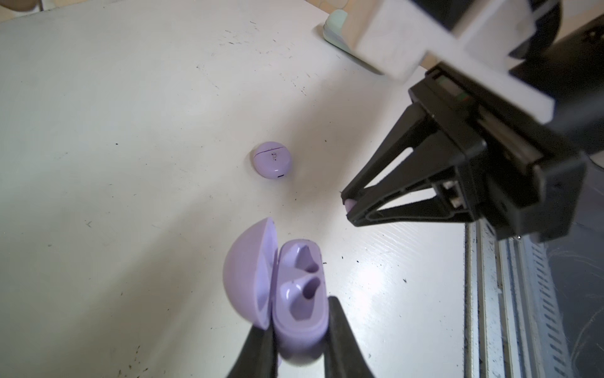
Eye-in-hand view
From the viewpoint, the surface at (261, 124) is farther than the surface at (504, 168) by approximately 21.6 cm.
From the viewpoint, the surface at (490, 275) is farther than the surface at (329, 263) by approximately 4.5 cm.
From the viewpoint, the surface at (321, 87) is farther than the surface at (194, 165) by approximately 14.3 cm.
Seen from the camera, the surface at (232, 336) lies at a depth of 18.5 cm.
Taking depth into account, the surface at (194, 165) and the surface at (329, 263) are 19.3 cm apart.
